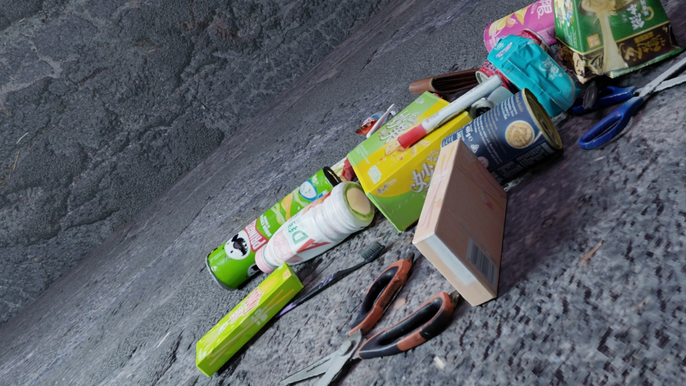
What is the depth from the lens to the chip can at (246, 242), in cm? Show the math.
Edges: (212, 277), (341, 180)
True span across the line of sight ~ 25.1 cm
Apparent span = sqrt((341 - 212)**2 + (277 - 180)**2) = 161 px
Focal length ~ 600 px
Distance = focal length * true span / apparent span = 600 * 25.1 / 161 = 93.5 cm
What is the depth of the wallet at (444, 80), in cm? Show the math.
Edges: (409, 91), (476, 78)
True span across the line of sight ~ 10.6 cm
Apparent span = sqrt((476 - 409)**2 + (91 - 78)**2) = 68 px
Distance = focal length * true span / apparent span = 600 * 10.6 / 68 = 93.5 cm
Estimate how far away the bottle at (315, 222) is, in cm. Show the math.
Edges: (259, 268), (367, 195)
True span across the line of sight ~ 18.1 cm
Apparent span = sqrt((367 - 259)**2 + (268 - 195)**2) = 130 px
Distance = focal length * true span / apparent span = 600 * 18.1 / 130 = 83.5 cm
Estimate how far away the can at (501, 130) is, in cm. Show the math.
Edges: (442, 147), (532, 92)
True span across the line of sight ~ 11.4 cm
Apparent span = sqrt((532 - 442)**2 + (147 - 92)**2) = 105 px
Distance = focal length * true span / apparent span = 600 * 11.4 / 105 = 65.1 cm
